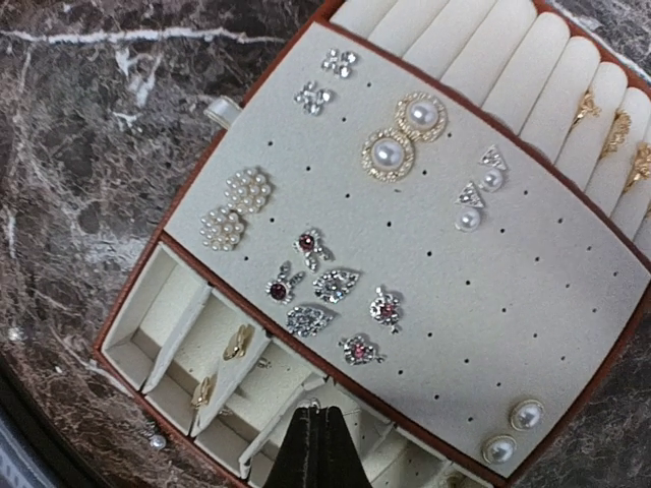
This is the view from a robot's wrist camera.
In the camera's frame, moving the cream tray seen at [521, 307] to where the sparkly silvery stud seen at [358, 351] is takes 4.9 centimeters left, 1.2 centimeters down and 0.6 centimeters forward.
In the frame, the jewelry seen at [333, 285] relative to the cream tray seen at [521, 307] is on the left.
